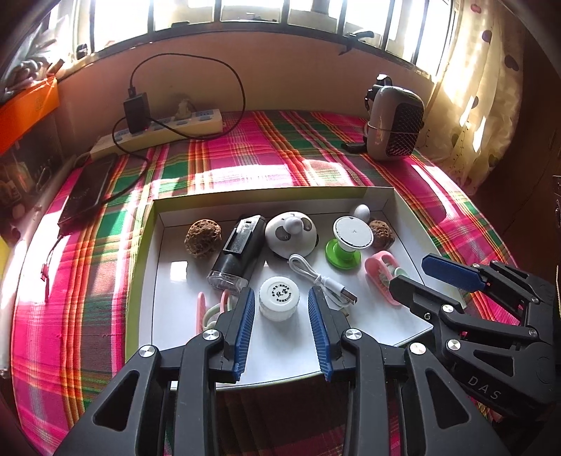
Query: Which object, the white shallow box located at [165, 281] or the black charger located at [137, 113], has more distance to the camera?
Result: The black charger
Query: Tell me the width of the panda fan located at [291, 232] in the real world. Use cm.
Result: 4.4cm
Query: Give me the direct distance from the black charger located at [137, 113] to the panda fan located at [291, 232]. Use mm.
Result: 342mm
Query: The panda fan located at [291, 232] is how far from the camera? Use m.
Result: 0.173m
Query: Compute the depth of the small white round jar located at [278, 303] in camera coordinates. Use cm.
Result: 13.4cm
